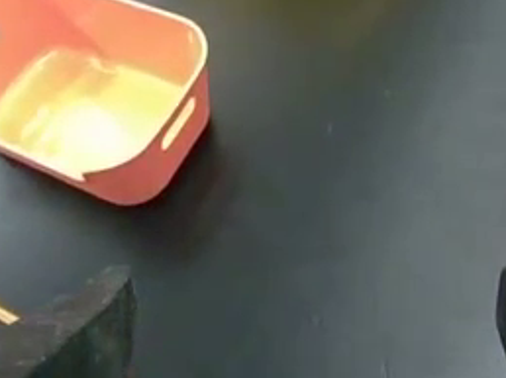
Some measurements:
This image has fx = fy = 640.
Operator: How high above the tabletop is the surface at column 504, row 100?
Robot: 0 millimeters
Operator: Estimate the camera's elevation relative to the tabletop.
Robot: 309 millimeters
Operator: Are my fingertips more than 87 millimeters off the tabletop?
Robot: yes
